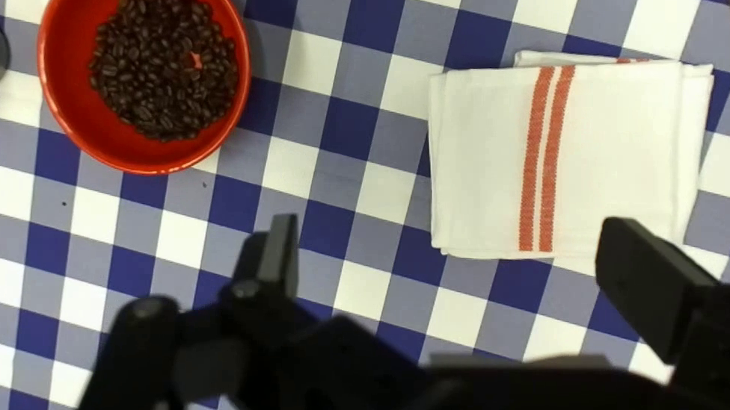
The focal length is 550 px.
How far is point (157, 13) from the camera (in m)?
0.42
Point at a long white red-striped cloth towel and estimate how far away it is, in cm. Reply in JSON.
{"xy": [566, 134], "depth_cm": 40.3}
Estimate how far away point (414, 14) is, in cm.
41.4
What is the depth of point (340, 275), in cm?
46.3
